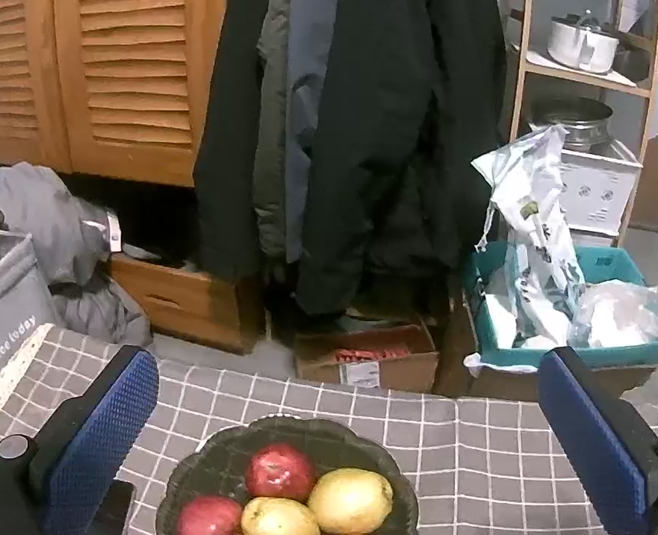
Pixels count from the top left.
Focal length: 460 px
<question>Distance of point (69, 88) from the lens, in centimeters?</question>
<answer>74.8</answer>
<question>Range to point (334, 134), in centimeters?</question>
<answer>59.4</answer>
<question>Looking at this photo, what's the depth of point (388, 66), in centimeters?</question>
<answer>56.4</answer>
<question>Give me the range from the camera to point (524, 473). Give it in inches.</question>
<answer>17.3</answer>
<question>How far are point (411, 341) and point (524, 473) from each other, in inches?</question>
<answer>20.0</answer>
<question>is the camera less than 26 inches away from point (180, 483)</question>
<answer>yes</answer>
